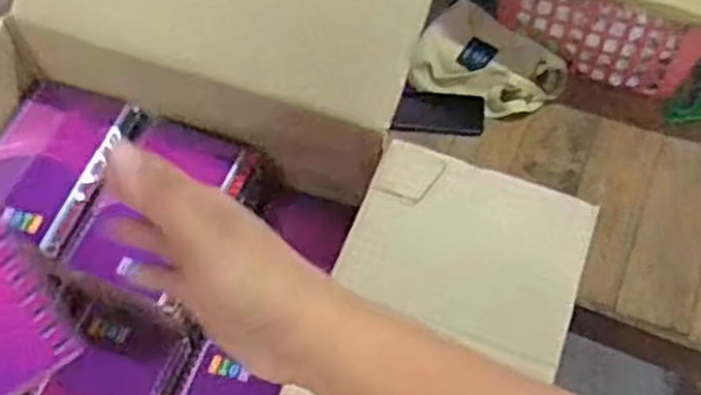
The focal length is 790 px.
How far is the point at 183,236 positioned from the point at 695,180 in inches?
42.08

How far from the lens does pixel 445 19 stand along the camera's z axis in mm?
1295

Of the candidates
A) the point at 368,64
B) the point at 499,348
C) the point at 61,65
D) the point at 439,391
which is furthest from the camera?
the point at 61,65

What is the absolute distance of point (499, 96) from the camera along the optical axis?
128.3 cm

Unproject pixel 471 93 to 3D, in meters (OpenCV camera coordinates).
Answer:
(0.200, -0.170, 1.293)

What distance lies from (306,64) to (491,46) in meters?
0.82

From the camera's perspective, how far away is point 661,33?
1168 mm

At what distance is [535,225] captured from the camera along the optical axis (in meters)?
0.48

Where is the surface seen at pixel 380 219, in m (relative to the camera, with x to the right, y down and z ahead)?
(0.019, 0.014, 0.490)

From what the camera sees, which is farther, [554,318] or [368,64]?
[368,64]

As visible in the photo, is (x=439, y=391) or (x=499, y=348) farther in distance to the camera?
(x=499, y=348)

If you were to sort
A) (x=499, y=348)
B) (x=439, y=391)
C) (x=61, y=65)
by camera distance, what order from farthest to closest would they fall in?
1. (x=61, y=65)
2. (x=499, y=348)
3. (x=439, y=391)

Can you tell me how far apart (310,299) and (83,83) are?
356 mm

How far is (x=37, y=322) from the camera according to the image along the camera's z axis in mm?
257

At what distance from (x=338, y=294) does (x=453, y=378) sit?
0.07m

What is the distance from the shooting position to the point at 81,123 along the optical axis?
2.066ft

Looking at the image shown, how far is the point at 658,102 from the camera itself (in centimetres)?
128.6

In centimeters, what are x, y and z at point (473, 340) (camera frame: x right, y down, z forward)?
(7.4, 8.6, 46.6)

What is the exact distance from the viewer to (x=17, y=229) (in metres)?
0.56

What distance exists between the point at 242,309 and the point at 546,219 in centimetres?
22.1

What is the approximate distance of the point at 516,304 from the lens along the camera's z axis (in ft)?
1.54

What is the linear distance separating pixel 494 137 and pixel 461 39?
178mm
